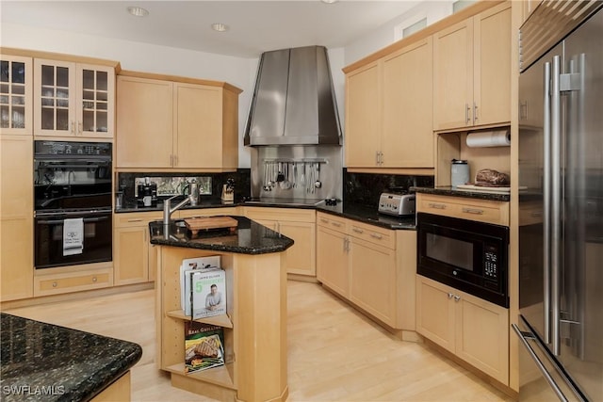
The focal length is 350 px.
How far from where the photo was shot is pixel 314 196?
15.4 ft

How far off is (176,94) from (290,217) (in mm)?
1990

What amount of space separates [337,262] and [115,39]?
11.9 ft

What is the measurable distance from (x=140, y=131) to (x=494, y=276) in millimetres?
3753

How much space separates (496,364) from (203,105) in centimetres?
389

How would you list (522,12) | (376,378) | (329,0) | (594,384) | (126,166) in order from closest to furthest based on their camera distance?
(594,384) < (522,12) < (376,378) < (329,0) < (126,166)

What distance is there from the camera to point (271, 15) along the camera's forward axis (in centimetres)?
360

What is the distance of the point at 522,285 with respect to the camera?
5.76 ft

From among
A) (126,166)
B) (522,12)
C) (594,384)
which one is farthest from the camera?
(126,166)

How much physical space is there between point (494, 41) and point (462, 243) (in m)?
1.33

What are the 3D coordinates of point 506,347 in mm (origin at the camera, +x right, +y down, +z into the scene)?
(1166, 836, 2014)

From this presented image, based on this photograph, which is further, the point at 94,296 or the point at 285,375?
the point at 94,296

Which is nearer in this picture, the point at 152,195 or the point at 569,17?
the point at 569,17

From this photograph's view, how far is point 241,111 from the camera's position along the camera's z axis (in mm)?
4922

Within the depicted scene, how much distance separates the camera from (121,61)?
4.19 meters

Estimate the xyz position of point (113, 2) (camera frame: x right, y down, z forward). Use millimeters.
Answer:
(-1765, -1867, 3324)

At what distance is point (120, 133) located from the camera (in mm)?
3939

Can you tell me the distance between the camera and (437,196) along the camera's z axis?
8.10ft

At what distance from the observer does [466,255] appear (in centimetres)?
225

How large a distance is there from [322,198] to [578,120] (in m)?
3.50

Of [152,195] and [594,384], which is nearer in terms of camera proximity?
[594,384]

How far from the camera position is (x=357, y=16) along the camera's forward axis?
143 inches

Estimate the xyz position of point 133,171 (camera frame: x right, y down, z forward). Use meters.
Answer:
(-1.93, -0.34, 4.07)
